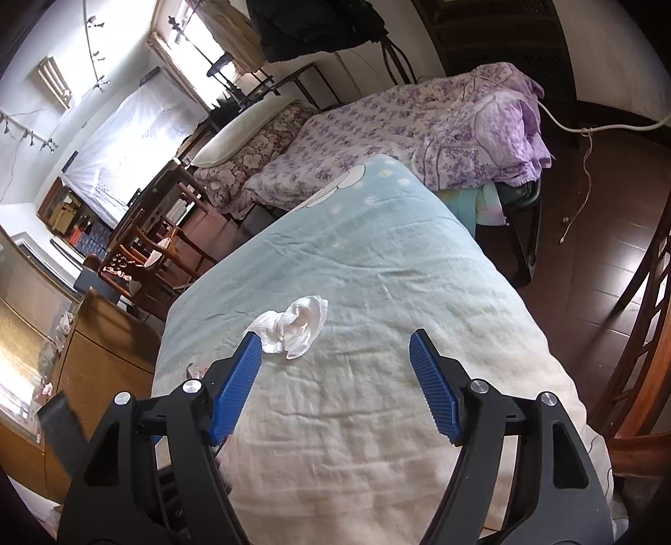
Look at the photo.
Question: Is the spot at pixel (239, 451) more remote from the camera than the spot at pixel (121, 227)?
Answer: nope

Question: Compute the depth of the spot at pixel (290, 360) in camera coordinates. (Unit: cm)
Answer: about 21 centimetres

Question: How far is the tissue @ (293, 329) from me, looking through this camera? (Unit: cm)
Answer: about 22 centimetres

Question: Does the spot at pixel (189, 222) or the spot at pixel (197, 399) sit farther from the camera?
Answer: the spot at pixel (189, 222)

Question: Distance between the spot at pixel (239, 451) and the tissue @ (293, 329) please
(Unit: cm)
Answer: about 13 centimetres

